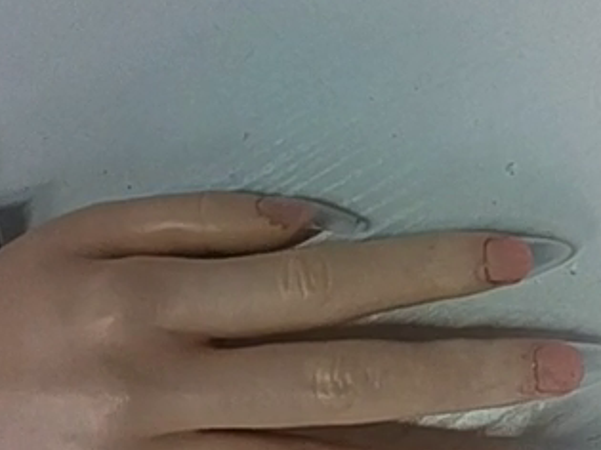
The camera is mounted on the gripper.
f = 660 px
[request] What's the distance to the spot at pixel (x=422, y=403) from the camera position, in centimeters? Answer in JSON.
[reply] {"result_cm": 12.5}
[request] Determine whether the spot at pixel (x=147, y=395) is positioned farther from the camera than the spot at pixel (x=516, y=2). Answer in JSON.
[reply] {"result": false}
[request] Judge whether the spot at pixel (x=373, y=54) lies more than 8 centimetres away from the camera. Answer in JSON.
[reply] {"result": true}
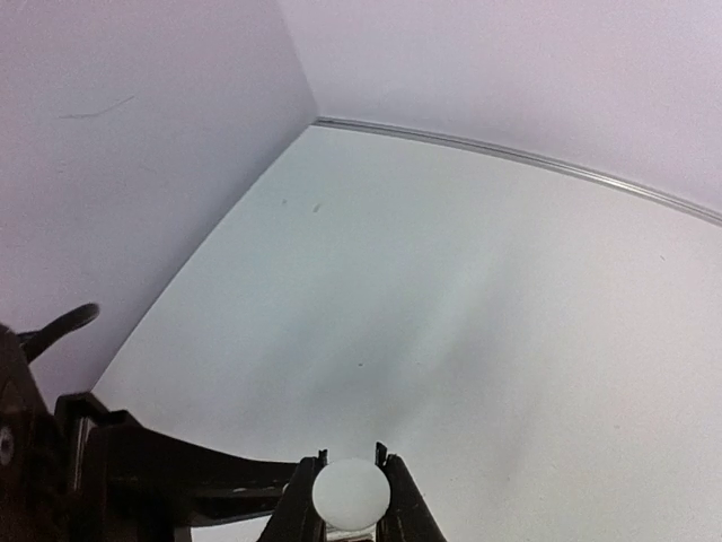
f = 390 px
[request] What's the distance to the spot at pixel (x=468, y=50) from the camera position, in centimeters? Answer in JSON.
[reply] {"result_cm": 48.6}
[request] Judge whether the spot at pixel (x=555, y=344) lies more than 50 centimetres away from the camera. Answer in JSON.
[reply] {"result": false}
